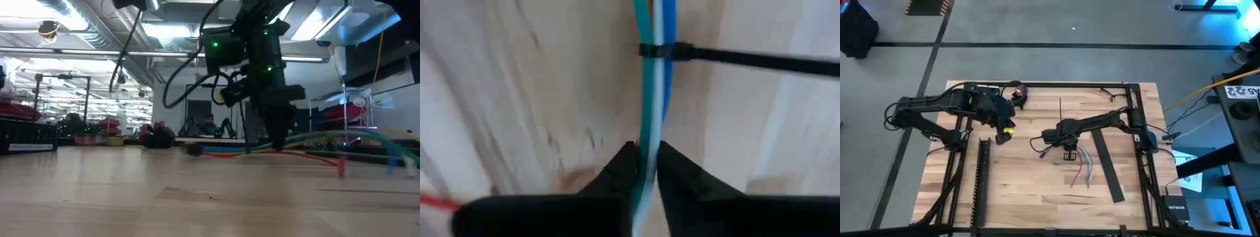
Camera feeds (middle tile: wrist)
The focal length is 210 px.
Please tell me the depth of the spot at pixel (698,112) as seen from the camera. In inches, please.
4.5
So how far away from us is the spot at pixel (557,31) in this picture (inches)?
3.5
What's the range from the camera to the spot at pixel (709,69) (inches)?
4.1
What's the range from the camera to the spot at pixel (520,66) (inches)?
3.8
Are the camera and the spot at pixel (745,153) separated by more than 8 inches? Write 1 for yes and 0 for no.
0
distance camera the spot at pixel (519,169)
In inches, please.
4.8
